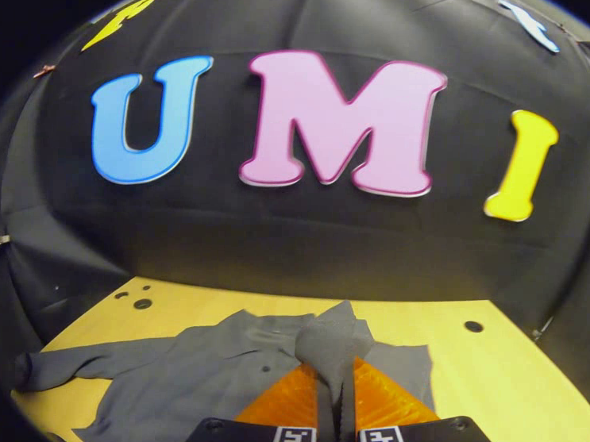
**Question:** What's the camera's distance to pixel <341, 218>? I need it in mm.
**Answer:** The depth is 488 millimetres.

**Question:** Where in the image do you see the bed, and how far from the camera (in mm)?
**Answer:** This image doesn't seem to have a bed in it.

**Question:** Can you see the wooden table?
**Answer:** Yes

